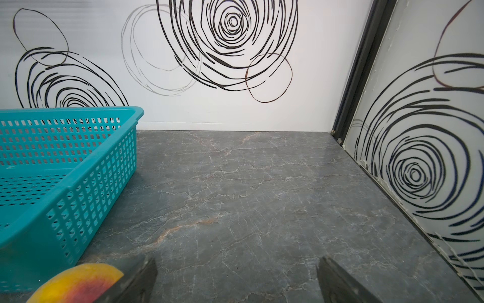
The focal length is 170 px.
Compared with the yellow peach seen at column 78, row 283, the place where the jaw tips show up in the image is higher.
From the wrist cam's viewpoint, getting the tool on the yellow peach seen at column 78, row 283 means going down.
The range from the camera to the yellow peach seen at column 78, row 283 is 119mm.
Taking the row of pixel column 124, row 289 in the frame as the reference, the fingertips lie above it.
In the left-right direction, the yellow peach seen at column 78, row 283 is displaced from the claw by 113mm to the left.
